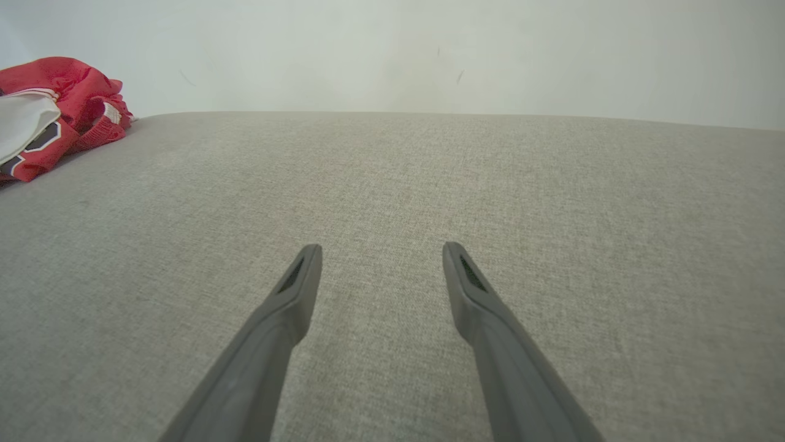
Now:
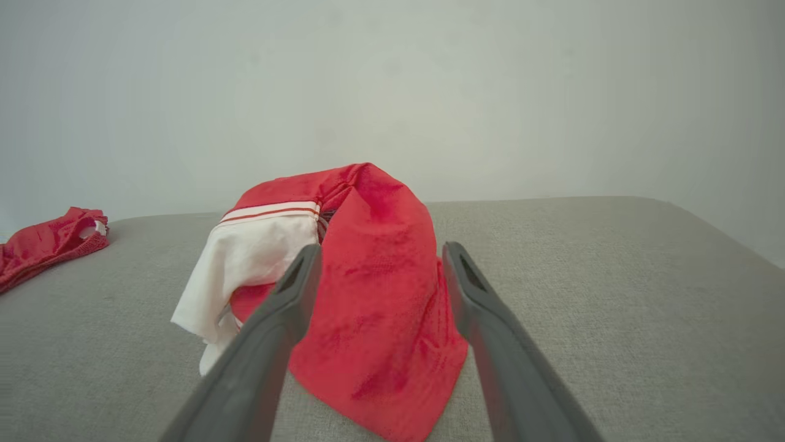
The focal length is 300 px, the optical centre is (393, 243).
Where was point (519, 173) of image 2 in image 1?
[706, 89]
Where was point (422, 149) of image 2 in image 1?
[555, 35]
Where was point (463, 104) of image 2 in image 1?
out of view
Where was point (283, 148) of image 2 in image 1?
[350, 30]
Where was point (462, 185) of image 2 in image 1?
[606, 100]
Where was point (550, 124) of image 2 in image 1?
out of view
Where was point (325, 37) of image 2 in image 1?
out of view
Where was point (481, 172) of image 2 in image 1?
[642, 82]
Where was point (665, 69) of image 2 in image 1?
out of view
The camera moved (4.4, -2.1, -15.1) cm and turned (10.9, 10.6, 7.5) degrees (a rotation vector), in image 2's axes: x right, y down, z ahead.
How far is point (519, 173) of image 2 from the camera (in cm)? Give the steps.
Same point in image 1: (706, 89)
Lens distortion: too large to triangulate
Depth by eye ≈ 61.7 cm
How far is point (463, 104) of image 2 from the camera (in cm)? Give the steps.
Same point in image 1: out of view, so can't triangulate
Depth by eye ≈ 56.8 cm
